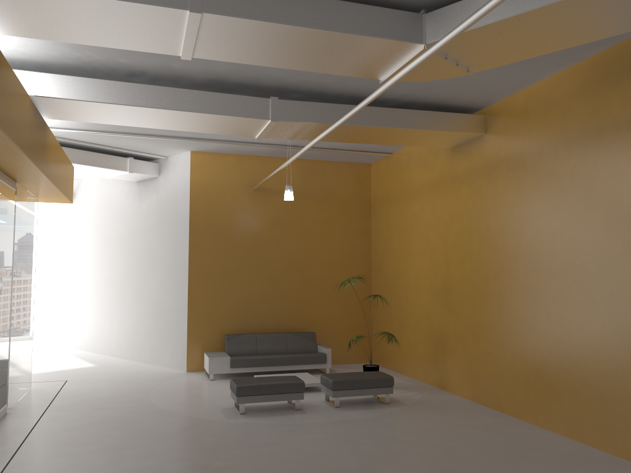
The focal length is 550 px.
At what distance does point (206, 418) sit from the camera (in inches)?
292

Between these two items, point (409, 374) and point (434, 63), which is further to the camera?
point (409, 374)

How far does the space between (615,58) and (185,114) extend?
202 inches

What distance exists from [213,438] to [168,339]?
208 inches

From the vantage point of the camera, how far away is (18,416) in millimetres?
7505

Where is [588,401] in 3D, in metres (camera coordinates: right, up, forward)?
(3.14, -1.90, 6.29)

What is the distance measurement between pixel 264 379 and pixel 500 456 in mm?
3488

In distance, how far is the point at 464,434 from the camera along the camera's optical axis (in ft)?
22.0

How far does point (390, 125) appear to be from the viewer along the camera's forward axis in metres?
7.82

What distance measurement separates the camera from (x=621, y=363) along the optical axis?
5868 mm

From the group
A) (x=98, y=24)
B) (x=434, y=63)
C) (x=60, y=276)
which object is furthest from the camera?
(x=60, y=276)

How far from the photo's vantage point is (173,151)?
11351mm

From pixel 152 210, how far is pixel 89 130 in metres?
2.82

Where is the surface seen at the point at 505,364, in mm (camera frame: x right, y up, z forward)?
(2689, -1809, 7731)

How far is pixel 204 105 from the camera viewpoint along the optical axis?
7.04 meters

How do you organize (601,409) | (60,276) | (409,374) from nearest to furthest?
1. (601,409)
2. (409,374)
3. (60,276)

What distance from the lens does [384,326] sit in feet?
38.0

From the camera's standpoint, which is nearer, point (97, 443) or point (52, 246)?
point (97, 443)

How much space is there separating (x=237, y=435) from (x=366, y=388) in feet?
7.51

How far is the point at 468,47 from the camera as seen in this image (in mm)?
5191

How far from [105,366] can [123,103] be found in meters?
6.96

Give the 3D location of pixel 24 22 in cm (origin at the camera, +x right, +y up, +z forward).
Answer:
(-250, 184, 469)

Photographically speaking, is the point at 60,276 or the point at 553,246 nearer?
the point at 553,246
